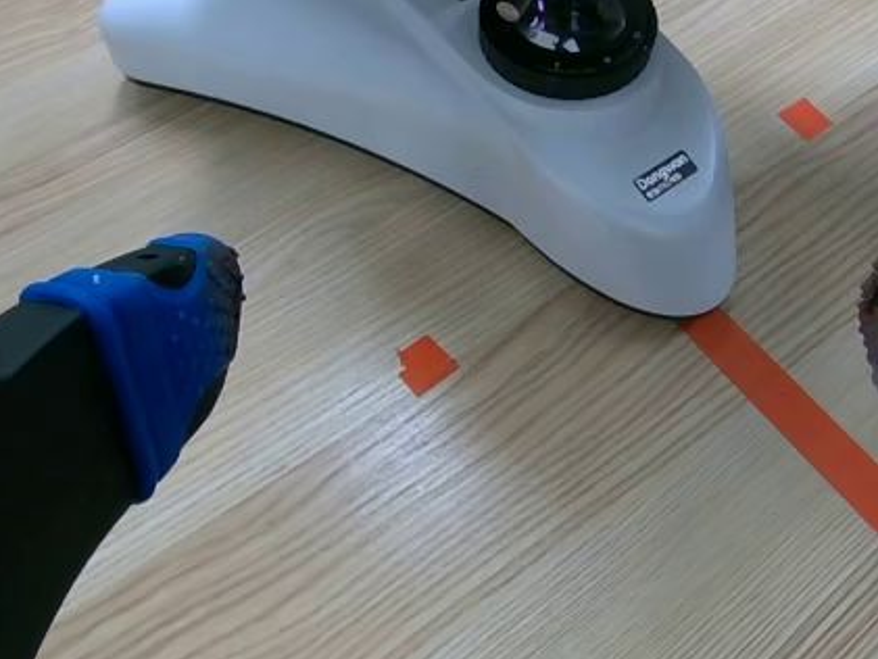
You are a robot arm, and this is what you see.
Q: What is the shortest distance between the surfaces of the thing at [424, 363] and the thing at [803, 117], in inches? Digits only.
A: 8
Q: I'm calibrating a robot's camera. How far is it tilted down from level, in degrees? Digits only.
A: 62
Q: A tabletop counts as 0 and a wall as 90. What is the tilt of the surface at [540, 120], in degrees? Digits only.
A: 31
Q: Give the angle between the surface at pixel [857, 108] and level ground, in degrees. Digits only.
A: 0
